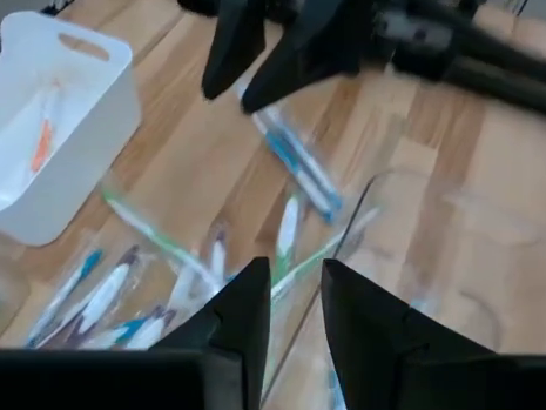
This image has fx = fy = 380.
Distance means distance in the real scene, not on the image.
Query: Give me the direct distance from point x=223, y=236 to point x=371, y=236. Roughly is fine.
Result: about 0.14 m
Query: how far away is point x=517, y=61 from the camera in this shot
Roughly is fine.
Result: about 0.47 m
Query: Give me the difference in range between point x=417, y=279 and point x=269, y=383, the first being farther. Roughly is fine.
Result: about 0.05 m
Query: Would you say point x=371, y=236 sits under 0.2 m away from the camera?
Result: no
Query: Please report the distance between the lens and point x=281, y=18. Roughly is fine.
Result: about 0.48 m
Query: what is distance of point x=45, y=51 to the camera
Roughly is fine.
Result: about 0.38 m
Query: What's the depth of point x=223, y=236 in this frame? Roughly is fine.
Result: about 0.35 m
Query: Let me check the distance from point x=417, y=279 to point x=517, y=61. Roughly is fine.
Result: about 0.32 m
